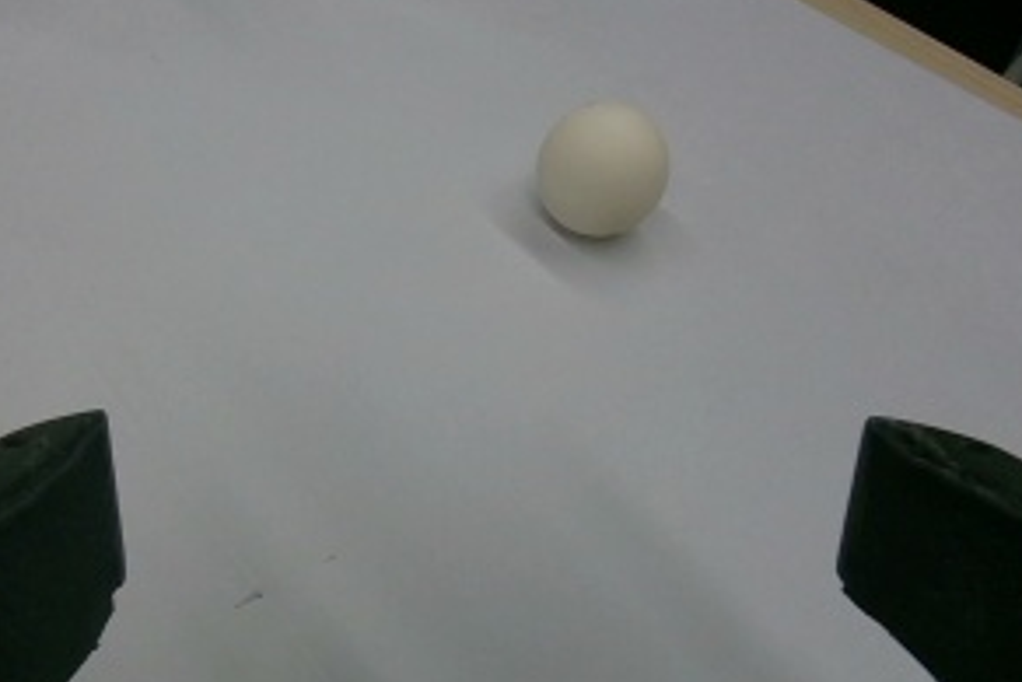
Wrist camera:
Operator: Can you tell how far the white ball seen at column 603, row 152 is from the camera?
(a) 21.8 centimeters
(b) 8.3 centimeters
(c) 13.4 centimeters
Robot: (a)
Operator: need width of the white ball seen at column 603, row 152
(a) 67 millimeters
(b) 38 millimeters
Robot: (b)
